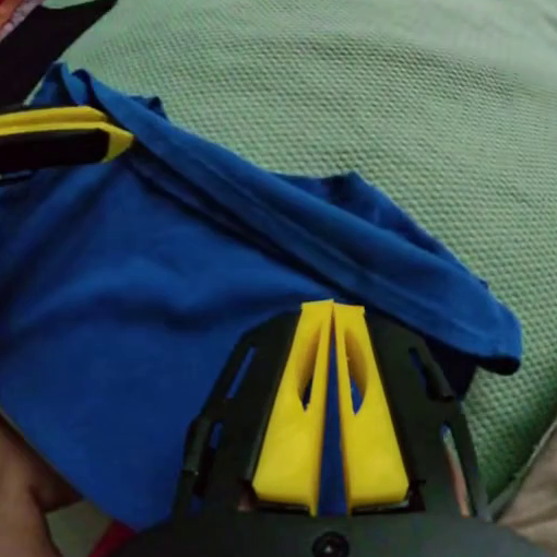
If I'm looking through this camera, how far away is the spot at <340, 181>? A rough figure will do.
216 millimeters
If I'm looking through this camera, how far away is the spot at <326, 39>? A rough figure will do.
252 millimeters
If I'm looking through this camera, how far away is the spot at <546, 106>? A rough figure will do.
226 millimeters
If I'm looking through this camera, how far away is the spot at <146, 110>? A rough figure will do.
241 millimeters
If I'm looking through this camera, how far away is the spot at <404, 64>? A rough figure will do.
237 millimeters
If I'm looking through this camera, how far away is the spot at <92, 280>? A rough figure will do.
222 millimeters
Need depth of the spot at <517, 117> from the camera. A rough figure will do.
225 millimeters
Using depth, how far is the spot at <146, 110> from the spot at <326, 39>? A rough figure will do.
179 millimeters
